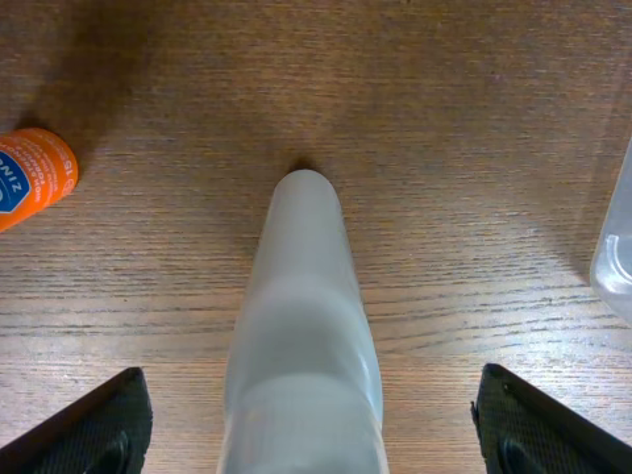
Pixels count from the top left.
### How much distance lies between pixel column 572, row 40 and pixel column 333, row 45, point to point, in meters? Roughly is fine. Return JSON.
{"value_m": 0.08}

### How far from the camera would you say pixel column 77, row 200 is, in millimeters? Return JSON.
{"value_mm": 168}

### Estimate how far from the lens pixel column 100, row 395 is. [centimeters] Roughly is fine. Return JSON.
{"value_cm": 8}

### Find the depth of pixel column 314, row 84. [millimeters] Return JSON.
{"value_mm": 152}

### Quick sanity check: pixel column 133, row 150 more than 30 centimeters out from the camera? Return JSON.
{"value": false}

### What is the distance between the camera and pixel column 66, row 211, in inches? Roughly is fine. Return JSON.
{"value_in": 7}

